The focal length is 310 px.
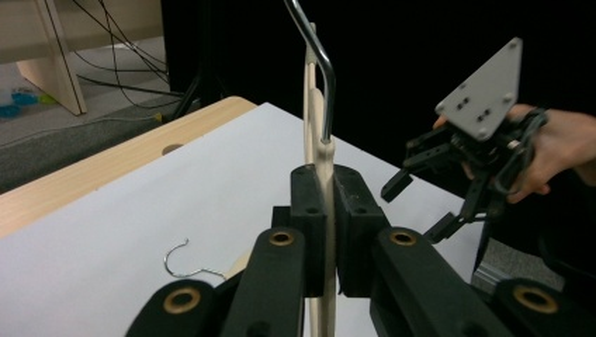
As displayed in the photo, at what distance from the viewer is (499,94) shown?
0.817 feet

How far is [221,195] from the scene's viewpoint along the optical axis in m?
0.469

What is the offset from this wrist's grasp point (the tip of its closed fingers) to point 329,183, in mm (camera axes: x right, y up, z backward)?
(1, 3, 12)

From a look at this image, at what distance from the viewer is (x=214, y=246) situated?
0.401 meters

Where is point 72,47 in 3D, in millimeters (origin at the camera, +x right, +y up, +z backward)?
(-1044, 563, -1398)

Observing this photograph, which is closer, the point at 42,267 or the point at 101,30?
the point at 42,267

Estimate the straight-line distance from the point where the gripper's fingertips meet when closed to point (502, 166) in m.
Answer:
0.244

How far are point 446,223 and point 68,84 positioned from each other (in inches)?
70.07

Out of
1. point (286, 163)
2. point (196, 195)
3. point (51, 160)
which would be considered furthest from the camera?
point (51, 160)

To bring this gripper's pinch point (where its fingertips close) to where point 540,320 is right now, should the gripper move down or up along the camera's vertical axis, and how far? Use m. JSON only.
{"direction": "down", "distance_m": 0.018}

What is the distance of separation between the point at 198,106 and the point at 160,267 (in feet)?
4.510

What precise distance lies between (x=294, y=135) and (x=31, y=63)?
1.740 meters

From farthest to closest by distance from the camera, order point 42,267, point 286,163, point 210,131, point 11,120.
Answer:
point 11,120, point 210,131, point 286,163, point 42,267

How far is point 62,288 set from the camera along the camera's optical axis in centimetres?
32.8

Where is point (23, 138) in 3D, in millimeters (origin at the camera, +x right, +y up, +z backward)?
(-1246, 138, -1371)

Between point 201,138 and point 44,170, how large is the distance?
3.693 feet

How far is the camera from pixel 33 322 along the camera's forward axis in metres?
0.301

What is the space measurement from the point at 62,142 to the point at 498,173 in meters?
1.698

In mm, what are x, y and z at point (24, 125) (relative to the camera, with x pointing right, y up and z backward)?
(-1298, 204, -1436)

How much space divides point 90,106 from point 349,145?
1.618m

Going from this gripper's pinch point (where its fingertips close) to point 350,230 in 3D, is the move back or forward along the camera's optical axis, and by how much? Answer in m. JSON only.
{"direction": "back", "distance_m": 0.036}

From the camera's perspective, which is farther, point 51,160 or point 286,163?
point 51,160

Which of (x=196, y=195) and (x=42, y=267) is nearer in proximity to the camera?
(x=42, y=267)

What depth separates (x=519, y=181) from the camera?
28.0 centimetres

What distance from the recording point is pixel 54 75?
148.9cm

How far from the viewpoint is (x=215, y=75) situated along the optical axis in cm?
149.3

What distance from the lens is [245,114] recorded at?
0.652 meters
